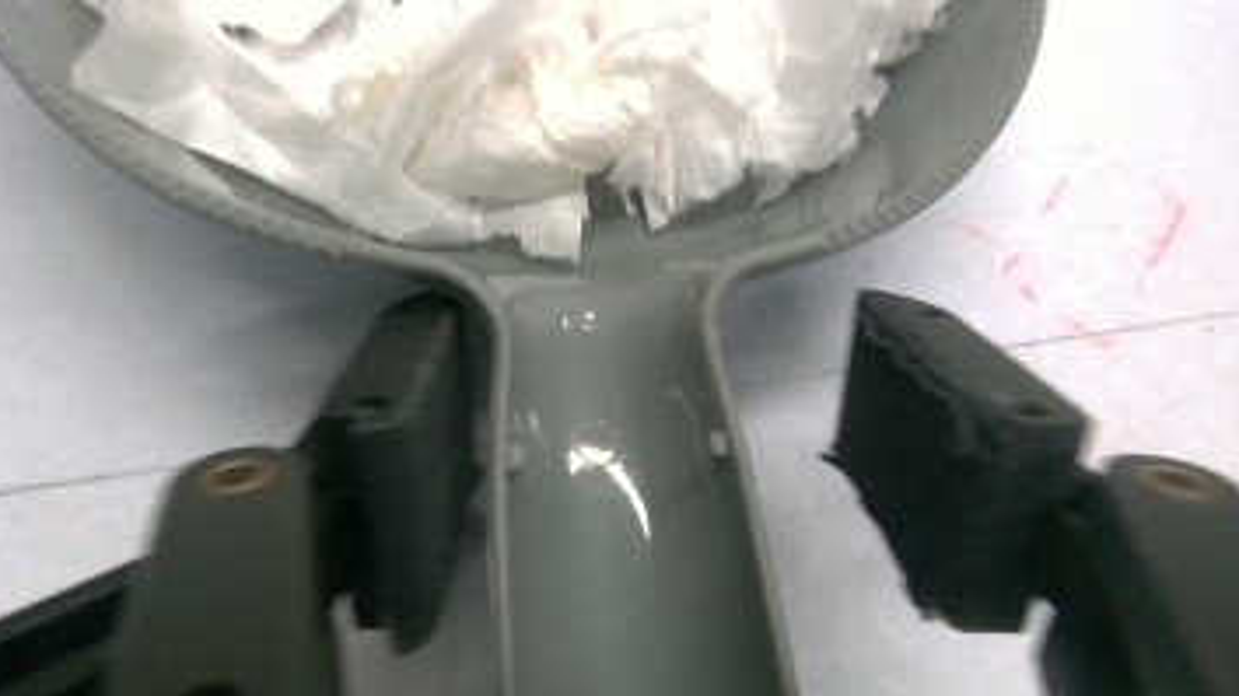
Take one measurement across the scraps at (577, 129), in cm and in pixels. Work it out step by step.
True size ≈ 10.1 cm
Edges: (148, 129), (855, 129)
Size in pixels = 855 - 148 = 707 px
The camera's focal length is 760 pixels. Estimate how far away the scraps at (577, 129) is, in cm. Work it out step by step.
Depth = focal length · true size / size in pixels = 760 · 10.1 / 707 = 10.9 cm
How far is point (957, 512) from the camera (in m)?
0.08
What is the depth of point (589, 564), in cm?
8.6
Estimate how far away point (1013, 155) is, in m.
0.15
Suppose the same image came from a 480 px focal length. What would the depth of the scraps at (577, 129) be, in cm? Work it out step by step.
Depth = focal length · true size / size in pixels = 480 · 10.1 / 707 = 6.9 cm
